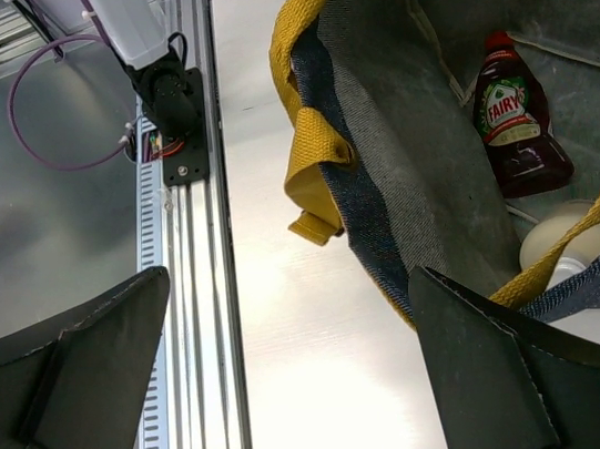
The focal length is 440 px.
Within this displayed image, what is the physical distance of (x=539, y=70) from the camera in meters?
0.487

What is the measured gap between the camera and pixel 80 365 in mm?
89

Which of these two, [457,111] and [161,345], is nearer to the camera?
[457,111]

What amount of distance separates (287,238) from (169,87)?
9.67 inches

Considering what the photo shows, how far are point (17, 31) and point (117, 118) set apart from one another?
402mm

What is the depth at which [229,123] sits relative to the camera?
637mm

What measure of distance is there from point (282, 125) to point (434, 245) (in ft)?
1.321

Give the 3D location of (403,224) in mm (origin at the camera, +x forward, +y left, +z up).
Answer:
(236, -56, 0)

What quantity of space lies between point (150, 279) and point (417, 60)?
333mm

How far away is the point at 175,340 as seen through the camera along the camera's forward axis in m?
0.541

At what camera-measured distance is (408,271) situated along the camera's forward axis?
0.219 meters

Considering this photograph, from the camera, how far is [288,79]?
9.53 inches

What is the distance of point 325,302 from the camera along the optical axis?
50.6cm

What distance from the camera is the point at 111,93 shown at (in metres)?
0.731

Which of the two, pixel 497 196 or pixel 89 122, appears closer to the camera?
pixel 497 196

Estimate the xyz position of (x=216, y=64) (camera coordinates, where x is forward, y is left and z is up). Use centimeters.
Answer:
(68.4, 13.2, 25.4)

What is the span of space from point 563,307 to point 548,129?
32.5 centimetres

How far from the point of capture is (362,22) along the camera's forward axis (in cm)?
31.2

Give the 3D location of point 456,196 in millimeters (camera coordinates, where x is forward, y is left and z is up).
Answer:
(344, -123, 22)

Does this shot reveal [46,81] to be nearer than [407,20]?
No

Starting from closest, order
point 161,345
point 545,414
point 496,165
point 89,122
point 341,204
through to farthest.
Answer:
point 545,414
point 341,204
point 496,165
point 161,345
point 89,122

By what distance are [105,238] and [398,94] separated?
47.9 cm

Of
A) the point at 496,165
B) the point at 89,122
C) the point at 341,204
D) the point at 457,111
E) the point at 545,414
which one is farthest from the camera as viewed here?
the point at 89,122
